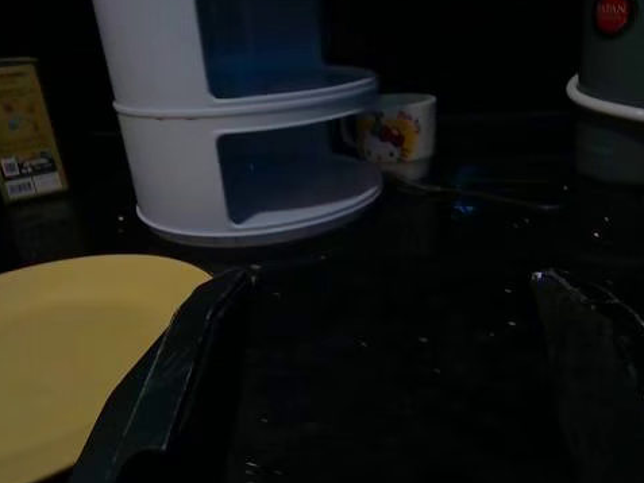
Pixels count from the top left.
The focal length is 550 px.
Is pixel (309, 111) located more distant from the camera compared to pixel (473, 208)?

no

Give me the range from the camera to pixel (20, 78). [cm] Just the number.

56.7

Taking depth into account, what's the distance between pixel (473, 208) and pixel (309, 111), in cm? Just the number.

17.2

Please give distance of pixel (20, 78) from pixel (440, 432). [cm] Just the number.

54.2

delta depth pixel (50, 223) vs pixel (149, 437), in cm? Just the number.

47.3

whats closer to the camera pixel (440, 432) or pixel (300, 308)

pixel (440, 432)

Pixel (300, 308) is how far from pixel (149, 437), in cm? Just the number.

28.7

